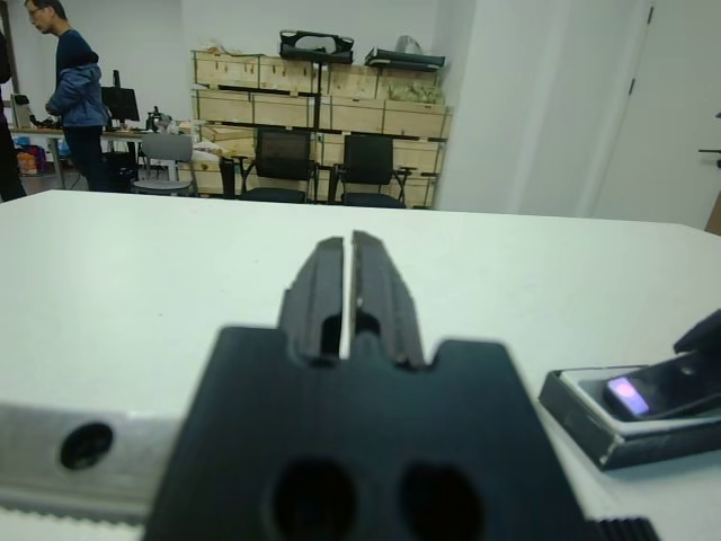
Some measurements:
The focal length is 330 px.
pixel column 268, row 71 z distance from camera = 10.5 feet
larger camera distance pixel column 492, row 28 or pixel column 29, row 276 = pixel column 492, row 28
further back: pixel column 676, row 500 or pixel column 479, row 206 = pixel column 479, row 206
